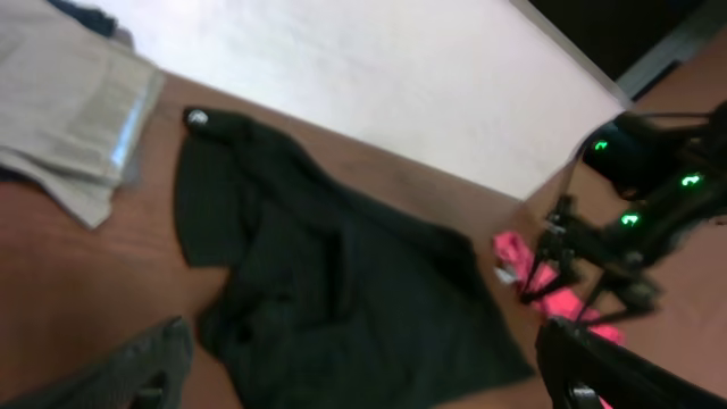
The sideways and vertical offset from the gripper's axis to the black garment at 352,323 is 1.5 cm left and 22.6 cm down.
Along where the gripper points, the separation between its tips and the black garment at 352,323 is 24.0 cm.
